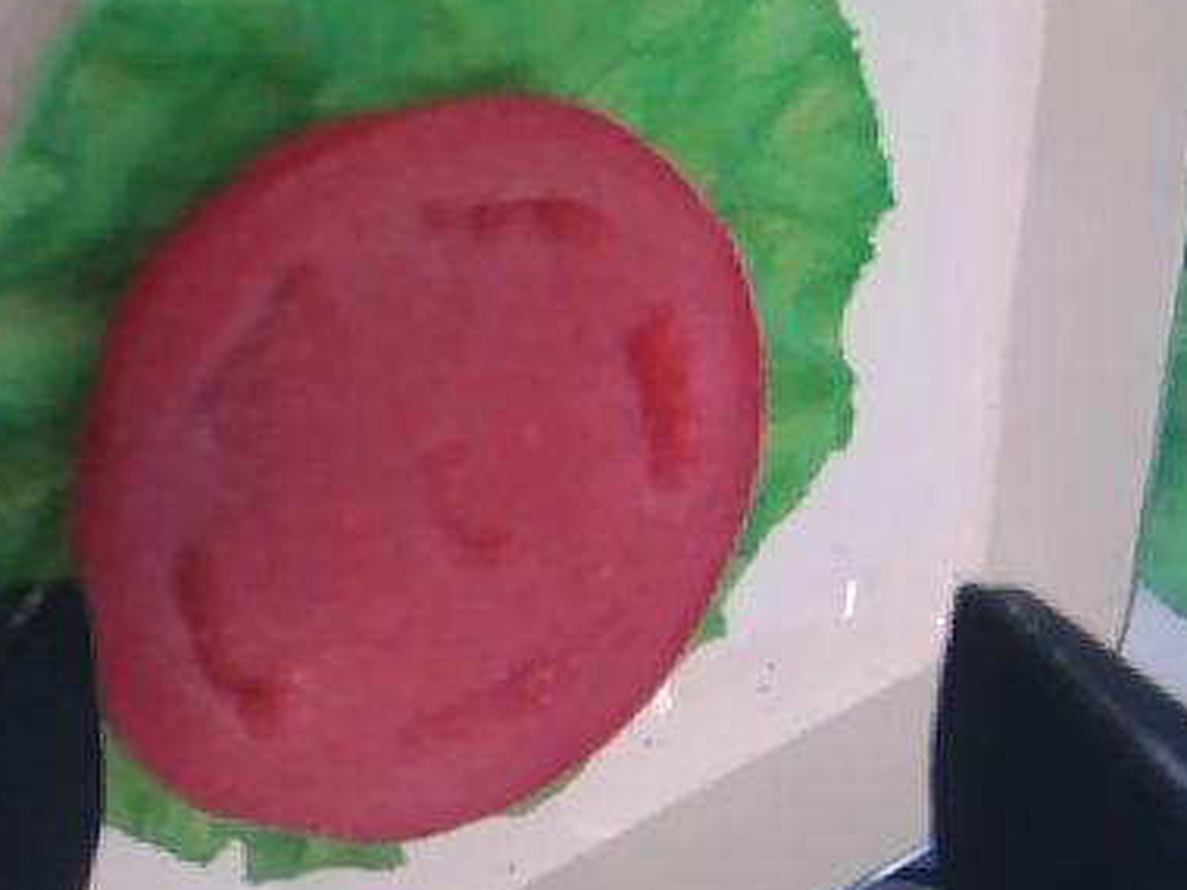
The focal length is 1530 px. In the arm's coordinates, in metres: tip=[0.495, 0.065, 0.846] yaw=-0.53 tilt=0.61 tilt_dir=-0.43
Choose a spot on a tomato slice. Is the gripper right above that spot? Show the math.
Tomato slice: at (423, 457)
Going straight down, the gripper lands at: (316, 492)
Gap right in the image ≈ 0.013 m
Gap up in the image ≈ 0.000 m
Image right, in the arm's axes = (cos(yaw), sin(yaw)) = (cos(-0.53), sin(-0.53)) = (0.863, -0.506)
Image up, in the arm's axes = (-sin(yaw), cos(yaw)) = (0.506, 0.863)
Move = gap right * image right + gap up * image up = 0.013 * (0.863, -0.506) + 0.000 * (0.506, 0.863) = (0.011, -0.007) m
Target = tip + move = (0.495, 0.065) + (0.011, -0.007) = (0.506, 0.058) m
Distance to move = sqrt(0.011^2 + (-0.007)^2) = 0.013 m
Lined up (within 0.02 m)? 0.013 < 0.02, so yes
